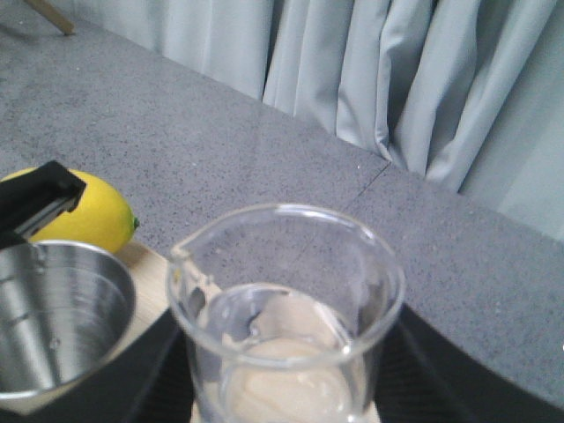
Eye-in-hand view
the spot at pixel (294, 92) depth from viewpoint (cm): 56
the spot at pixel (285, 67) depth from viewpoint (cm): 56
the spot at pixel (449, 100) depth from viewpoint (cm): 47
